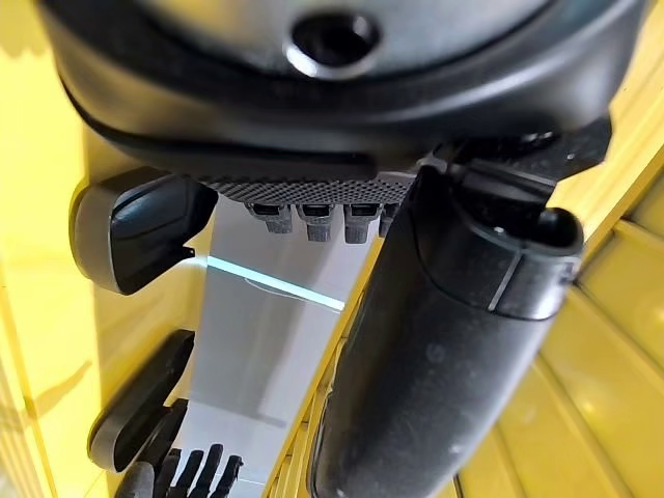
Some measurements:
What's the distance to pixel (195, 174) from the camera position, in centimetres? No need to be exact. 6 centimetres
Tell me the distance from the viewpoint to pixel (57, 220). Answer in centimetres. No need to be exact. 30 centimetres
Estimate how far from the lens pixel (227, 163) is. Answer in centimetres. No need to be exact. 6 centimetres
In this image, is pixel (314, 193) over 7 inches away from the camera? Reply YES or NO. NO
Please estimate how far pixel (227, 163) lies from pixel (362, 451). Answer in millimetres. 78 millimetres
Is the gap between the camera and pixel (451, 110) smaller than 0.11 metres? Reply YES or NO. YES
